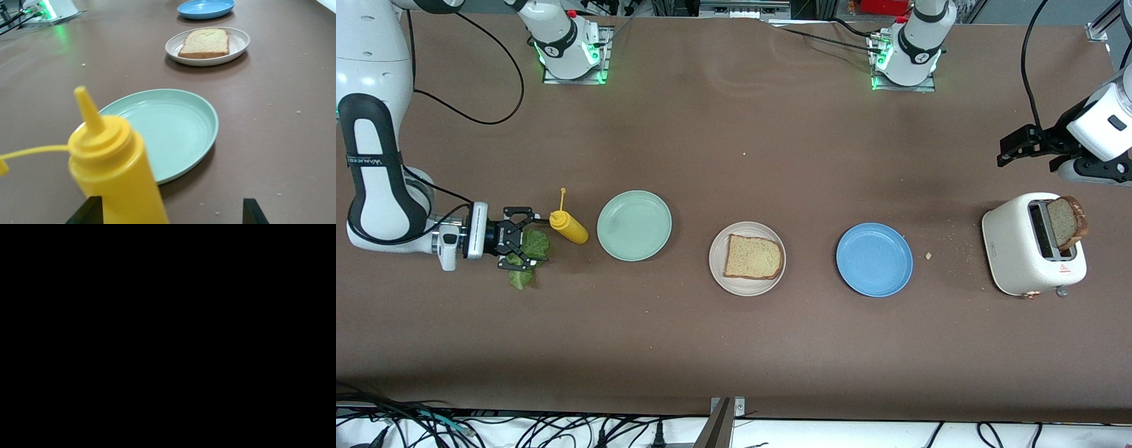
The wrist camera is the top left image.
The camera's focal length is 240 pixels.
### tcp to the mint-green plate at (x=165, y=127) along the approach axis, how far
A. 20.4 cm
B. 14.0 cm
A

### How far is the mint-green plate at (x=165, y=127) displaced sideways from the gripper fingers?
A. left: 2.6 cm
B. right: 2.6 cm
A

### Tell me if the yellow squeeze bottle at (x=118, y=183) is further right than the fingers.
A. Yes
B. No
B

